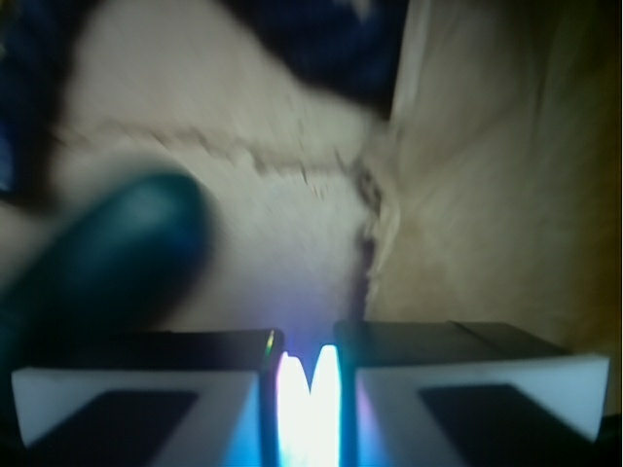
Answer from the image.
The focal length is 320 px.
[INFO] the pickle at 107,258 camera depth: 2.8 inches.
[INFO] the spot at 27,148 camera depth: 2.5 inches.
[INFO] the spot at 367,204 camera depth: 3.2 inches.
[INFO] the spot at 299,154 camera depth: 3.1 inches.
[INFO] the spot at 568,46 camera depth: 3.0 inches.
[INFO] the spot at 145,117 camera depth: 2.9 inches.
